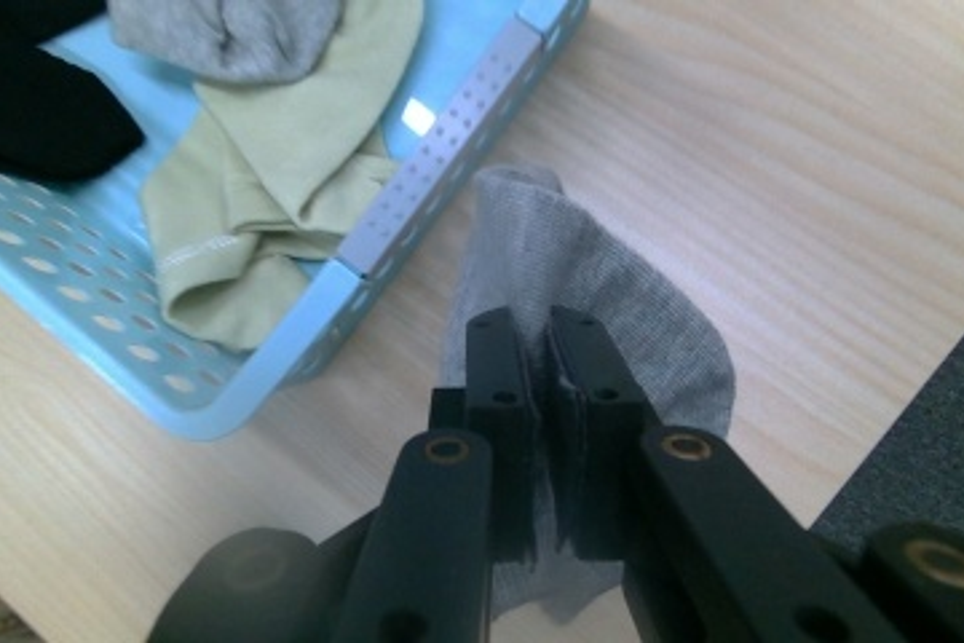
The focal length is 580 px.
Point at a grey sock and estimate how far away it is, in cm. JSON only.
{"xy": [239, 41], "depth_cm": 22.7}
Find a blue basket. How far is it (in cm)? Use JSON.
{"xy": [54, 242], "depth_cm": 20.0}
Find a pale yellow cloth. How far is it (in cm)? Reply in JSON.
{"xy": [269, 180], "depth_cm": 22.1}
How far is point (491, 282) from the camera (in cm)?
12.1
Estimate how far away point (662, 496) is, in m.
0.063
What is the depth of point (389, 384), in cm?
23.6
